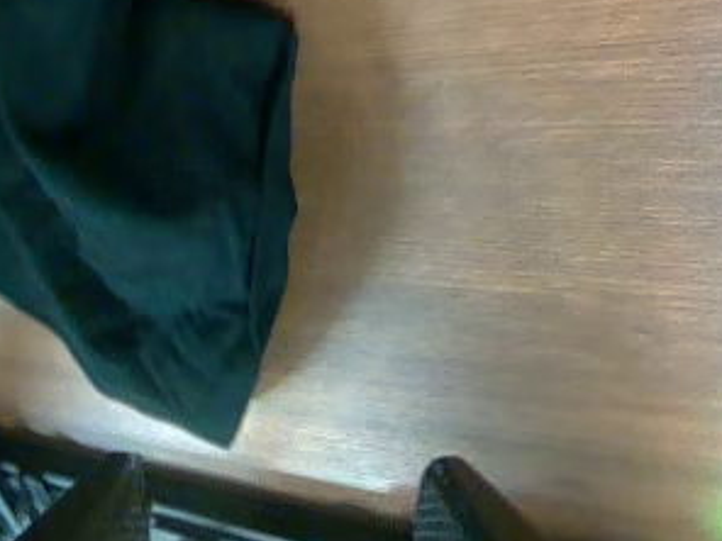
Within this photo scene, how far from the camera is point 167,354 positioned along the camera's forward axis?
0.307 meters

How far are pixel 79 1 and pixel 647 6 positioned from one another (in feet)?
0.523

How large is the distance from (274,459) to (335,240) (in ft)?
0.485

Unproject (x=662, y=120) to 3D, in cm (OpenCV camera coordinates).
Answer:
(7.9, -4.0, 21.5)

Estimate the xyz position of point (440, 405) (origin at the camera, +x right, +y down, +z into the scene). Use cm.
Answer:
(3.0, 5.2, 31.7)

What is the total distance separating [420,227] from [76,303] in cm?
14.5

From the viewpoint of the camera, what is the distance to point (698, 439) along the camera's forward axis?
275 mm

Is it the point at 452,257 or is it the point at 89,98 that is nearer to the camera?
the point at 89,98

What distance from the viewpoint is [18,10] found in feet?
0.749

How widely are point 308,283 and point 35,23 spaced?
0.137m

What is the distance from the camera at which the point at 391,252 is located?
0.279 meters

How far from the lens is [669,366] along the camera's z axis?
0.861ft

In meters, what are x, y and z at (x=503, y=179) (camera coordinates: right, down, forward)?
(0.043, -0.028, 0.244)

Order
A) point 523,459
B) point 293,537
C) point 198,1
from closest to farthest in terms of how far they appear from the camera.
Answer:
point 198,1, point 523,459, point 293,537

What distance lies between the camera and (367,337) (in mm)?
311

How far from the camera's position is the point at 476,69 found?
22.6cm

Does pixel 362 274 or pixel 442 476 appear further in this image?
pixel 362 274

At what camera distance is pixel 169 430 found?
41.2 centimetres

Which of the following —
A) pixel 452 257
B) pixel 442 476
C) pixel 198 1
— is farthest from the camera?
pixel 452 257

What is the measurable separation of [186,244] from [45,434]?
28.8cm

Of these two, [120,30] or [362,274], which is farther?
[362,274]

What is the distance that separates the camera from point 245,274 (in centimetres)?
25.9
